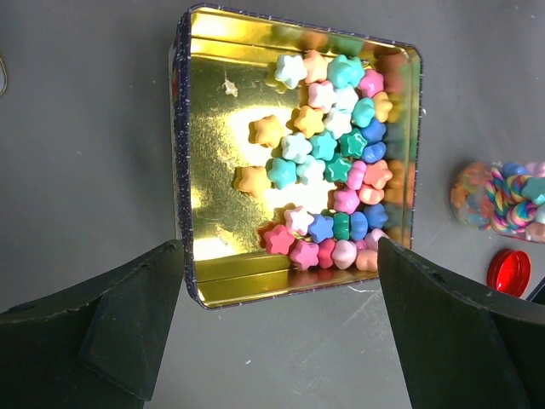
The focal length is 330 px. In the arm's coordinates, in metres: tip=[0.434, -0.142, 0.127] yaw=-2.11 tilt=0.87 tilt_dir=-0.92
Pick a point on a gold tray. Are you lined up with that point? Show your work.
Gold tray: at (226, 50)
Going straight down, the gripper lands at: (224, 221)
Error right in the image ≈ 0.000 m
Error up in the image ≈ 0.118 m
Image right, in the arm's axes = (cos(yaw), sin(yaw)) = (cos(-2.11), sin(-2.11)) = (-0.513, -0.858)
Image up, in the arm's axes = (-sin(yaw), cos(yaw)) = (0.858, -0.513)
Move = error right × image right + error up × image up = 0.000 × (-0.513, -0.858) + 0.118 × (0.858, -0.513) = (0.101, -0.061) m
New position = tip + move = (0.434, -0.142) + (0.101, -0.061) = (0.535, -0.203) m
Distance to move = √(0.101² + (-0.061)²) = 0.118 m
Lined up (within 0.02 m)? 0.118 ≥ 0.02, so no
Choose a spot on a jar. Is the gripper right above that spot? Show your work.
Jar: at (498, 196)
Going straight down, the gripper lands at: (224, 221)
Error right in the image ≈ 0.238 m
Error up in the image ≈ 0.013 m
Image right, in the arm's axes = (cos(yaw), sin(yaw)) = (cos(-2.11), sin(-2.11)) = (-0.513, -0.858)
Image up, in the arm's axes = (-sin(yaw), cos(yaw)) = (0.858, -0.513)
Move = error right × image right + error up × image up = 0.238 × (-0.513, -0.858) + 0.013 × (0.858, -0.513) = (-0.111, -0.211) m
New position = tip + move = (0.434, -0.142) + (-0.111, -0.211) = (0.323, -0.353) m
Distance to move = √((-0.111)² + (-0.211)²) = 0.238 m
Lined up (within 0.02 m)? 0.238 ≥ 0.02, so no
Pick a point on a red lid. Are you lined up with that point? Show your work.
Red lid: at (509, 268)
Going straight down, the gripper lands at: (224, 221)
Error right in the image ≈ 0.352 m
Error up in the image ≈ -0.081 m
Image right, in the arm's axes = (cos(yaw), sin(yaw)) = (cos(-2.11), sin(-2.11)) = (-0.513, -0.858)
Image up, in the arm's axes = (-sin(yaw), cos(yaw)) = (0.858, -0.513)
Move = error right × image right + error up × image up = 0.352 × (-0.513, -0.858) + (-0.081) × (0.858, -0.513) = (-0.250, -0.260) m
New position = tip + move = (0.434, -0.142) + (-0.250, -0.260) = (0.184, -0.402) m
Distance to move = √((-0.250)² + (-0.260)²) = 0.361 m
Lined up (within 0.02 m)? 0.361 ≥ 0.02, so no
